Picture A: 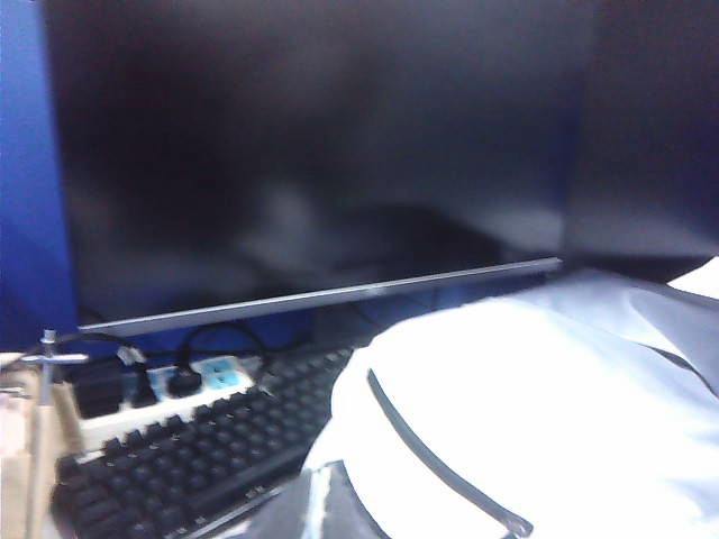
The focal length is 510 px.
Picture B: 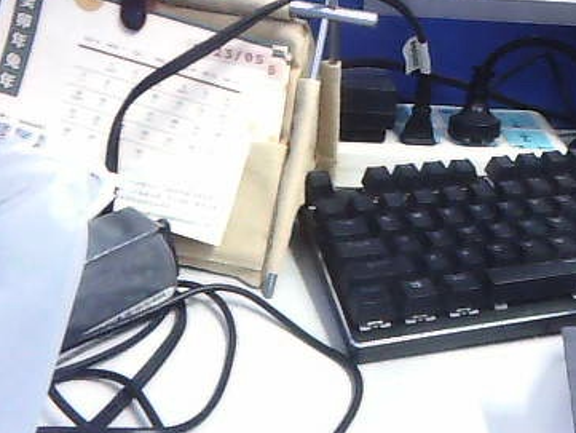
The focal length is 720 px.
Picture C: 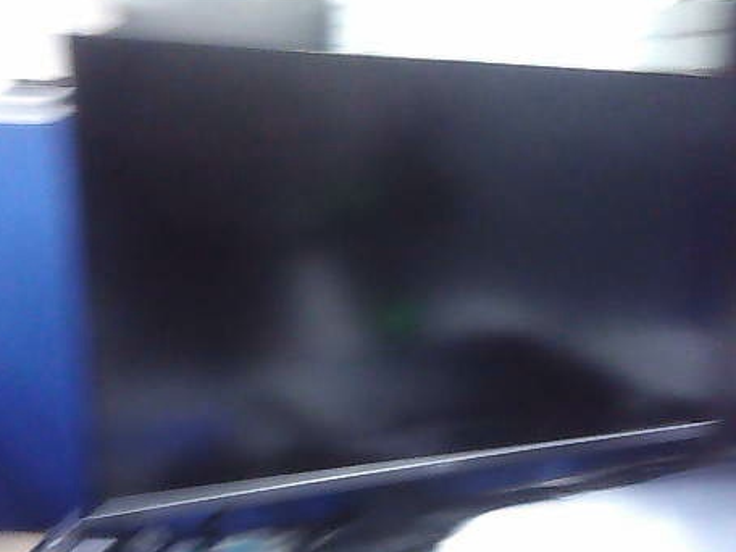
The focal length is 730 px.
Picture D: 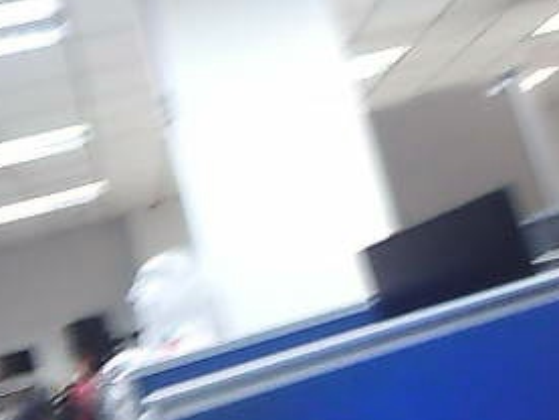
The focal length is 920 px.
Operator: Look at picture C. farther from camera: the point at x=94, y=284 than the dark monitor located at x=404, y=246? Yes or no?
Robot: no
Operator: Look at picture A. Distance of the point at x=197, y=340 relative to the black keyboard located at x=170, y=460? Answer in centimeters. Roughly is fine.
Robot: about 21cm
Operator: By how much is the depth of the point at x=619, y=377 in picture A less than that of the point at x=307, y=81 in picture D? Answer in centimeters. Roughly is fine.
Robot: 179cm
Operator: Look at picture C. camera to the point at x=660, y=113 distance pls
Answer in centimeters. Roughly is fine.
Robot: about 68cm
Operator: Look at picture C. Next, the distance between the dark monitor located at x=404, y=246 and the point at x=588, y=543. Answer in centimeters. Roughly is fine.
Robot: about 26cm
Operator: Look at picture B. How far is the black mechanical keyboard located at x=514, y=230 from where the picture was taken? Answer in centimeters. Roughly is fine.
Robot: about 40cm
